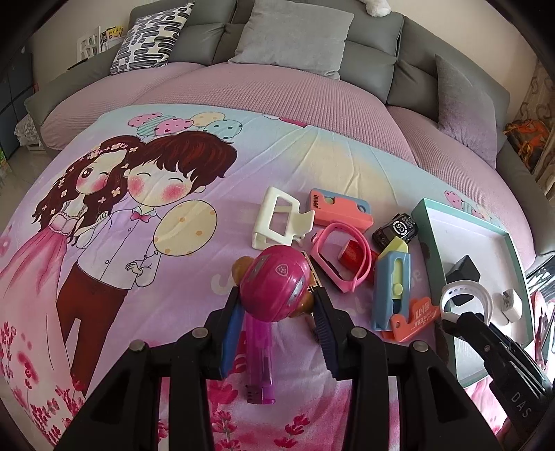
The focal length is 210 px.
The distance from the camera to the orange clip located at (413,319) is 0.148 metres.
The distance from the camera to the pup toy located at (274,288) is 0.094 metres.
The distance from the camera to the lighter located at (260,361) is 0.134 metres.
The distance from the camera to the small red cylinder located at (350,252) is 0.185 metres.
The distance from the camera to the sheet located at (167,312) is 0.147 metres.
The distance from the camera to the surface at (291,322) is 0.160 metres.
